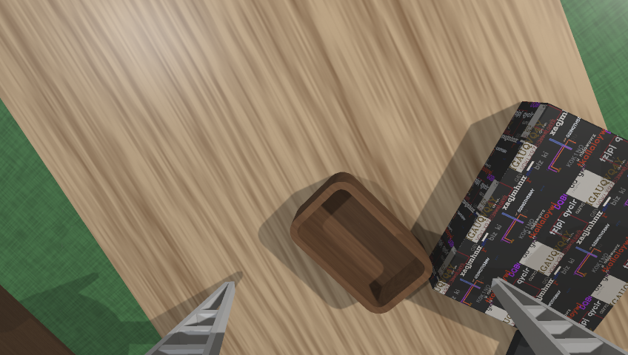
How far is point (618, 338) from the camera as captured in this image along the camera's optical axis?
0.275 meters

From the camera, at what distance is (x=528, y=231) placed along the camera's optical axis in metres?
0.227

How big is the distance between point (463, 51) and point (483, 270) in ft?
0.473

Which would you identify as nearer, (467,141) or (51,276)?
(467,141)

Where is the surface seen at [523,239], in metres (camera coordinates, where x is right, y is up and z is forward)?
(0.132, -0.040, 0.229)

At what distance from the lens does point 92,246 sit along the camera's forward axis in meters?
0.301

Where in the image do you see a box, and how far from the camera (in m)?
(542, 220), 0.225 m

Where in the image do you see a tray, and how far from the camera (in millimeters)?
(361, 243), 274 millimeters

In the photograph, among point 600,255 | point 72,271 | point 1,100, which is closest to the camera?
point 600,255

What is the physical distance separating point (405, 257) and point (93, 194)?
0.250m

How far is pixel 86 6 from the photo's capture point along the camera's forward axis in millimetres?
254

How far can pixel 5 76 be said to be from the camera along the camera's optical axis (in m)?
0.272

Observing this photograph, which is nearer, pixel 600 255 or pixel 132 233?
pixel 600 255

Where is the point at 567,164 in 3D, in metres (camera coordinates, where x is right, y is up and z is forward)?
(0.151, 0.008, 0.215)

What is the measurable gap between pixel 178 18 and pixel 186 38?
0.53 inches

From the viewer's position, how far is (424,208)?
0.266 m

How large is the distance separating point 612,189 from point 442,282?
0.115 metres

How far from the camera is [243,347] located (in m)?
0.310

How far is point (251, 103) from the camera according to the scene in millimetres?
260
